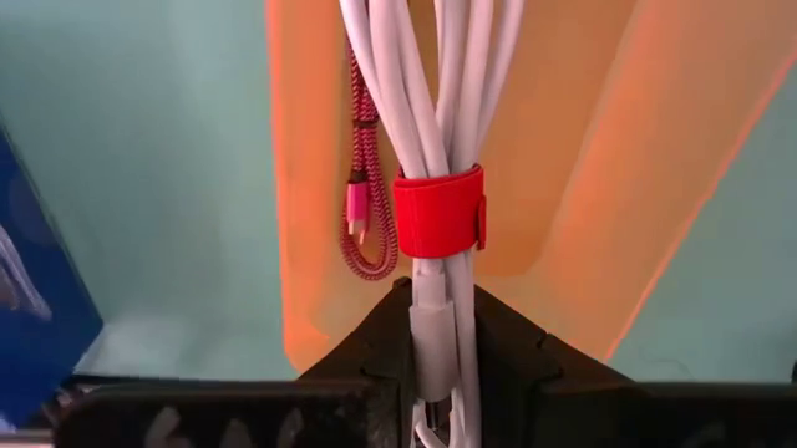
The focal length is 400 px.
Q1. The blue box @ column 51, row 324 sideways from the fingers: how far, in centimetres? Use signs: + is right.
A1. -21.2

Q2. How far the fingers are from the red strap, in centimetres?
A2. 4.1

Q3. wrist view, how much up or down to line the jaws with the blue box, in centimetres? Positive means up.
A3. -7.6

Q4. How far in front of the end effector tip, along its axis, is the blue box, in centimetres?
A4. 10.0

